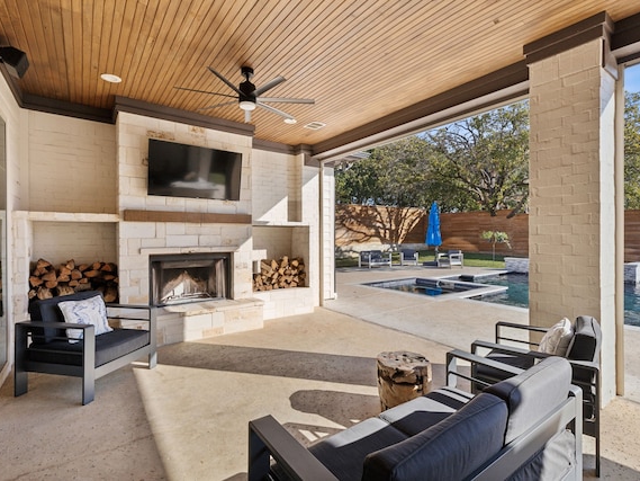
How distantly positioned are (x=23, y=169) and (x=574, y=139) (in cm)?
577

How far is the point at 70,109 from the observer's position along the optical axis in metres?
4.42

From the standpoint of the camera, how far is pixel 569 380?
147 centimetres

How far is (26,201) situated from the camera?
4208 millimetres

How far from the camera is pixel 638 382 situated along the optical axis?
2936 millimetres

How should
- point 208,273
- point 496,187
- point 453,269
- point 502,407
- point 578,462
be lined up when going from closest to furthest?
point 502,407, point 578,462, point 208,273, point 453,269, point 496,187

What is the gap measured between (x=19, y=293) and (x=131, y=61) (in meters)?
2.78

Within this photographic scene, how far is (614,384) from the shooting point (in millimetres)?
2756

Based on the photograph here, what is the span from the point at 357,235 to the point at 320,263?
800 centimetres

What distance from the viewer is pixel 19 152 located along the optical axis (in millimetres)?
4067

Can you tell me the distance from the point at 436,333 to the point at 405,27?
3.52 m

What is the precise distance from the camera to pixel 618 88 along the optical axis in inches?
110

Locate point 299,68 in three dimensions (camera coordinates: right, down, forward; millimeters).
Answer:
(-204, -1760, 3504)

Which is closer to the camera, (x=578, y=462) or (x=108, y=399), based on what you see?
(x=578, y=462)

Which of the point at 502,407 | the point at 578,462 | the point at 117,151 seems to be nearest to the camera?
the point at 502,407

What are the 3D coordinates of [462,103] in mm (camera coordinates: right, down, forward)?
(1635, -1568, 3880)

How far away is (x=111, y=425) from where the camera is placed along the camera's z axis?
2444mm

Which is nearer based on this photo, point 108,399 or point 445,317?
point 108,399

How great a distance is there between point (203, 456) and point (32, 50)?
3.74 metres

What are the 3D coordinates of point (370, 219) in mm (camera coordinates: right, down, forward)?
(2190, -921, 14688)

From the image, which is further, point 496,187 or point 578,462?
point 496,187

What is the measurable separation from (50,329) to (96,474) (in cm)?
160

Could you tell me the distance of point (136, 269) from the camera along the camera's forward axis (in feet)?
14.4
